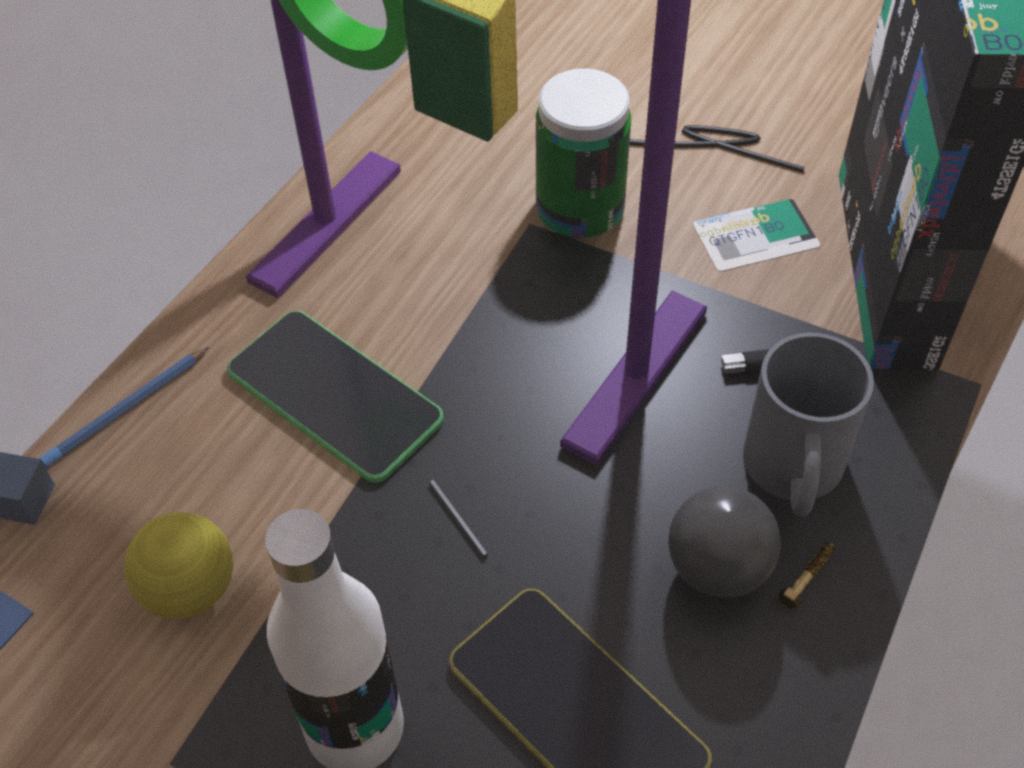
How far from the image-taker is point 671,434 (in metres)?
0.913

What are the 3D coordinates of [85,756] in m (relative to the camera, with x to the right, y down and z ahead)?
(-0.256, 0.224, 0.783)

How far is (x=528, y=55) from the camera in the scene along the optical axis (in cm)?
115.3

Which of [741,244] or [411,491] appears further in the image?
[741,244]

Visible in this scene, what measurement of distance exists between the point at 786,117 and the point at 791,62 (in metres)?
0.071

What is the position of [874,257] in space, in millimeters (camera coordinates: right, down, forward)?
(259, -90, 930)

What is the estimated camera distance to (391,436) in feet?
2.973

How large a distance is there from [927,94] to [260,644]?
1.768ft

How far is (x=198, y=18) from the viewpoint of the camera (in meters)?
2.623

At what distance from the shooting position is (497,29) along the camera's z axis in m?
0.736

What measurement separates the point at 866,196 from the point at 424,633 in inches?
17.83

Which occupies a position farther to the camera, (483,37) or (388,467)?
(388,467)

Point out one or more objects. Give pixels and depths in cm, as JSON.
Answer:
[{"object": "ball", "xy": [178, 565], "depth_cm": 78.9}]

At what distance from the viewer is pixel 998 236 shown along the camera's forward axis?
40.08 inches

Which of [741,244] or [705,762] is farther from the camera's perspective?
[741,244]

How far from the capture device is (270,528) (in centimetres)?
60.8

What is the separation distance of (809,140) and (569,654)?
50.8cm

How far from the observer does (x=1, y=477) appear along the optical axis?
863 mm
